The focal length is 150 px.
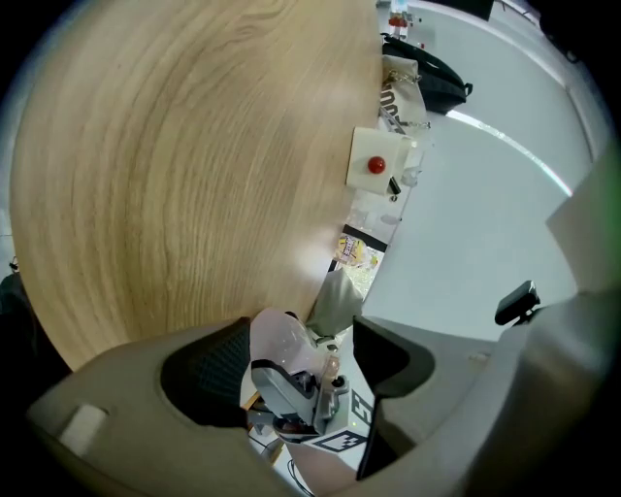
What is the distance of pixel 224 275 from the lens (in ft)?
0.306

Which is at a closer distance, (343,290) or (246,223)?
(246,223)

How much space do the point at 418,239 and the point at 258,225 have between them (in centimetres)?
66.1

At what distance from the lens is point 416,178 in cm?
41.0

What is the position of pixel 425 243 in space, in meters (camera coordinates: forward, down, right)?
(0.523, -0.012, 0.496)

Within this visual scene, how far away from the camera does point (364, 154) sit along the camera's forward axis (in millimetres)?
231

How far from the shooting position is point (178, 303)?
64mm

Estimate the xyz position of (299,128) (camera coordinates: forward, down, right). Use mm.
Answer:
(103, -98, -7)

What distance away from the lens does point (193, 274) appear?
0.070 meters

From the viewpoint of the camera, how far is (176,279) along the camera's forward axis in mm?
61

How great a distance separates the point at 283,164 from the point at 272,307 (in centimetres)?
17.0

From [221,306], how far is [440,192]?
81.0cm

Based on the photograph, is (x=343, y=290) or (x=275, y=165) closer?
(x=275, y=165)

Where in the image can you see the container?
(277, 341)

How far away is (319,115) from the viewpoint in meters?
0.118

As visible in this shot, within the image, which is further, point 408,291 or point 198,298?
point 408,291

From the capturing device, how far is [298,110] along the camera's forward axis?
91mm

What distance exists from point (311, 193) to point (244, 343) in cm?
15.9
